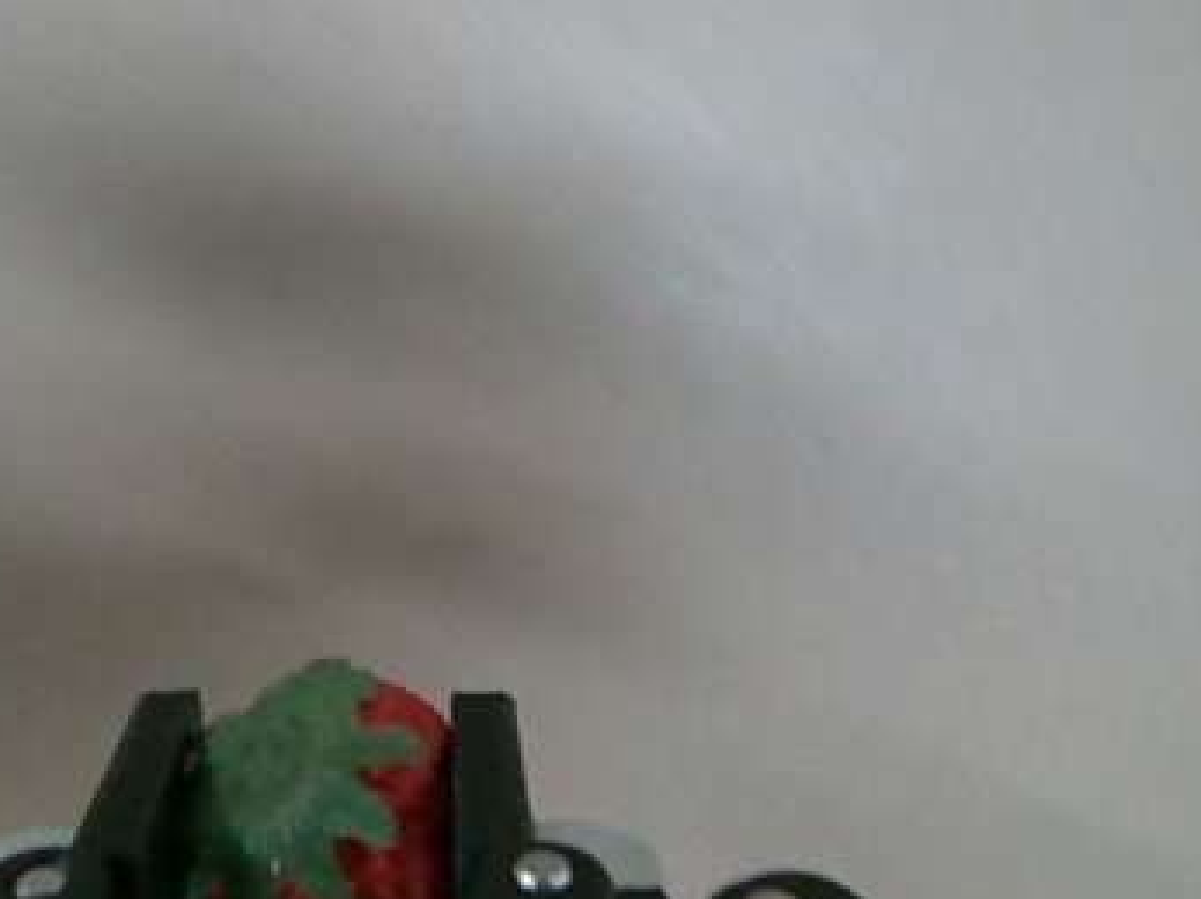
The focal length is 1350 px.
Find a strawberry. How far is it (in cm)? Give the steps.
Pixel: (324, 782)
Edges: (192, 827), (449, 827)
Apparent size = 449 - 192 = 257 px
Real size ≈ 2.7 cm
Depth = focal length * real size / apparent size = 1350 * 2.7 / 257 = 14.2 cm
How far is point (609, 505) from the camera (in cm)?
24.7
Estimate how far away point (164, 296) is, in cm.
25.0
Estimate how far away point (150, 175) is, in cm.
24.8
